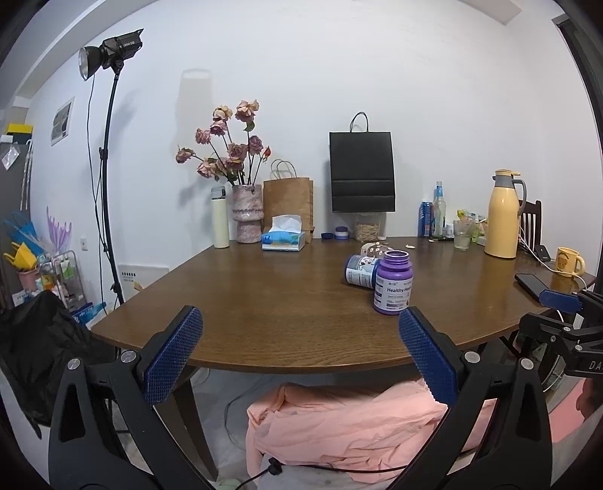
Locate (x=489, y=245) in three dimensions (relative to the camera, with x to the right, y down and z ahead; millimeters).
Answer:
(677, 20, 627)

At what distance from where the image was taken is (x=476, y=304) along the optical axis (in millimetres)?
335

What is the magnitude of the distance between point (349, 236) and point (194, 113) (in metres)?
0.945

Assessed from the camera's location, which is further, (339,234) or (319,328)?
(339,234)

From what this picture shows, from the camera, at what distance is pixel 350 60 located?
843 mm

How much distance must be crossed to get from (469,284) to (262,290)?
0.472 meters

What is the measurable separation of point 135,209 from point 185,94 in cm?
66.2

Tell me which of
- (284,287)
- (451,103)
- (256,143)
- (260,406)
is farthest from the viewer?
(451,103)

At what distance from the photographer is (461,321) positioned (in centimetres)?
29.4

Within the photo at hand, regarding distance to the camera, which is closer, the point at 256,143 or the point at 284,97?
the point at 256,143

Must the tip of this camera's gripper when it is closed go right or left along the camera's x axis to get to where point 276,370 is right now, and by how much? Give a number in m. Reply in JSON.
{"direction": "left", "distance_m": 0.029}

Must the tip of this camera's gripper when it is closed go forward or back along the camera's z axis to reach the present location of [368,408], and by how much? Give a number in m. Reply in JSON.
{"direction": "forward", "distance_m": 0.096}

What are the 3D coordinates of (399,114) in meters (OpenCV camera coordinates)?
(0.460, -0.580, 0.892)

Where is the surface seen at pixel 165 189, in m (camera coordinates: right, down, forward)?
(-0.674, -0.251, 1.001)

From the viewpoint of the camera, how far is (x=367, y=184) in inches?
33.52

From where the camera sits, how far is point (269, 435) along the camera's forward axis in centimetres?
21.5

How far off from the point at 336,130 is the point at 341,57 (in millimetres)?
402

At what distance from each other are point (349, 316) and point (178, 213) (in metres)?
0.980

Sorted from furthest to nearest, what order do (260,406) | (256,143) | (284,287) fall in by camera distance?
(256,143), (284,287), (260,406)

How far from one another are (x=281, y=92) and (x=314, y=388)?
3.536 feet

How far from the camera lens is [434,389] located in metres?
0.065

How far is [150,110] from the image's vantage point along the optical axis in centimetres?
91.5

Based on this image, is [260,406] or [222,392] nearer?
[260,406]

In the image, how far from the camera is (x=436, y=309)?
347 mm

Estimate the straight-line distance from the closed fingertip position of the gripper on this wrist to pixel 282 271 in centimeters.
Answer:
46.1

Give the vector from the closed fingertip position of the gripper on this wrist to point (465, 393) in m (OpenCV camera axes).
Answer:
(0.050, 0.012, -0.086)

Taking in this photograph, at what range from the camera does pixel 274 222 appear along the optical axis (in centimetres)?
86.1
